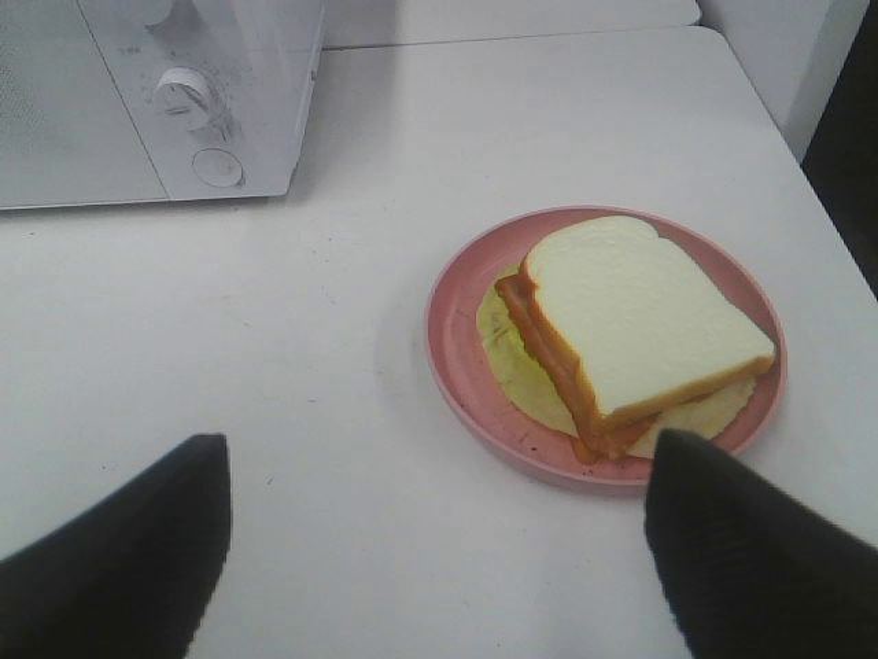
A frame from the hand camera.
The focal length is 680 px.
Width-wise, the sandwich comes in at 14 centimeters.
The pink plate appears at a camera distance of 38 centimeters.
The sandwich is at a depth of 37 centimeters.
